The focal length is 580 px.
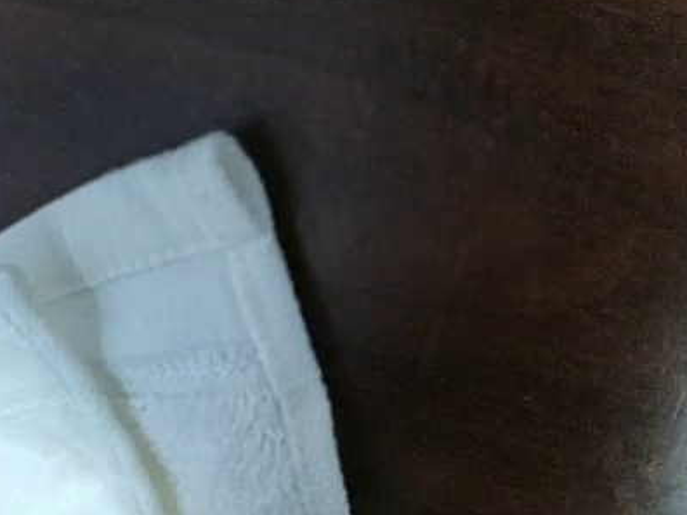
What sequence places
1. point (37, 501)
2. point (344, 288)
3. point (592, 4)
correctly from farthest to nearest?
point (37, 501), point (344, 288), point (592, 4)

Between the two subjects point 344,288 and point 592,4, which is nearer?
point 592,4

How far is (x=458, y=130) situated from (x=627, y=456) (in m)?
0.048

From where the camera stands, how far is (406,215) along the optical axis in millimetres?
69

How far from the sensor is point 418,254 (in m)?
0.070

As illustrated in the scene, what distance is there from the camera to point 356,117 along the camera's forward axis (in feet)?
0.220

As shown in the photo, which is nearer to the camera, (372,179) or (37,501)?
(372,179)

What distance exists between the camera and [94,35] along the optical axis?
0.075 metres

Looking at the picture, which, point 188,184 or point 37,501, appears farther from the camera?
point 37,501

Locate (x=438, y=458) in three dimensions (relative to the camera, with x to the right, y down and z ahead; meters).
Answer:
(0.014, 0.028, 0.080)

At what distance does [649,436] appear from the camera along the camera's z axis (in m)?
0.067

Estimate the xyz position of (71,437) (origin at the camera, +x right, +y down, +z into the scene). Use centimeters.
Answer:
(-4.7, 3.1, 9.0)

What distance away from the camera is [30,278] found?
0.082 metres

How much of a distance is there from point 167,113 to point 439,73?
0.037 metres

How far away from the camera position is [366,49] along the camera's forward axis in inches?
2.52

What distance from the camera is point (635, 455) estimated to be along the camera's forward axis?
2.70 inches

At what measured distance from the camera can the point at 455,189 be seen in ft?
0.218

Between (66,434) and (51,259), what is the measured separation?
1.27 inches

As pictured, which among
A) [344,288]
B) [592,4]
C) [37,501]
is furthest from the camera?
[37,501]

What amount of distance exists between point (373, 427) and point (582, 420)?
3.0cm

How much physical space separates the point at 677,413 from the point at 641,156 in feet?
0.107

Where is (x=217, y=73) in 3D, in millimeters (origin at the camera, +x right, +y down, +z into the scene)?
(-16, -24, 71)

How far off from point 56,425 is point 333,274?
57 millimetres
